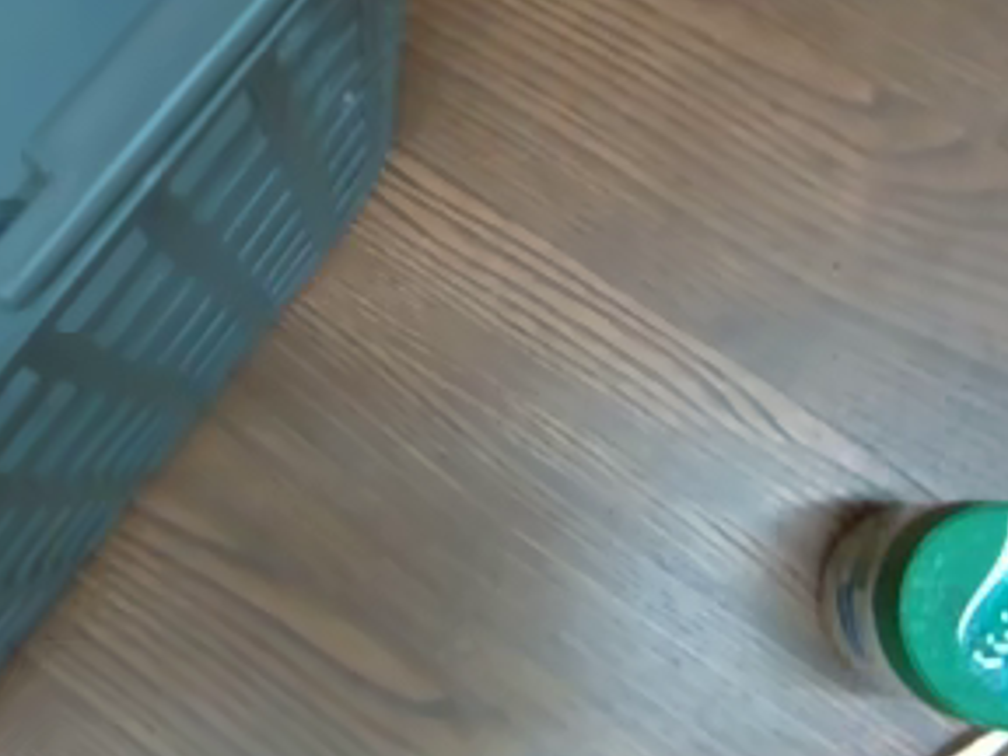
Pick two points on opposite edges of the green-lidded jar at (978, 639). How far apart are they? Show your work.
Actual size ≈ 6.2 cm
Endpoints: (978, 502), (978, 722)
Size in the image = 722 − 502 = 220 px
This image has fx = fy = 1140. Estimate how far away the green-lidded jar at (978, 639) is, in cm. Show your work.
Distance from the camera = focal length × actual size / size in the image = 1140 × 6.2 / 220 = 32.1 cm
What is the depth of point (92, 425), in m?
0.307
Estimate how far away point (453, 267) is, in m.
0.443
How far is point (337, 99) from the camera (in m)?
0.310
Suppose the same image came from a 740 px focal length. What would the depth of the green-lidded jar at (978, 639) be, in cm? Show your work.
Distance from the camera = focal length × actual size / size in the image = 740 × 6.2 / 220 = 20.9 cm
